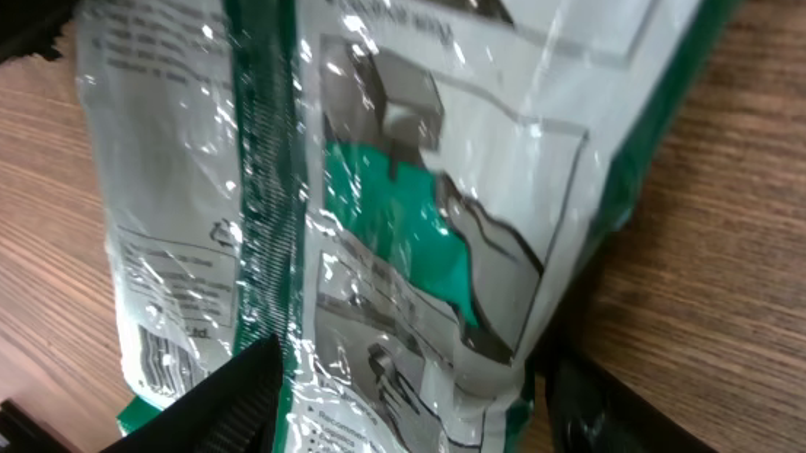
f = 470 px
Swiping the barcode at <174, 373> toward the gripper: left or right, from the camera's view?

right

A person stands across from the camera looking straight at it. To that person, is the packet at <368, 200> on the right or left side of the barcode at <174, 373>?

left

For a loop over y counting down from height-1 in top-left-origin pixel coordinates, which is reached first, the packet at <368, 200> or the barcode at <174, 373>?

the barcode

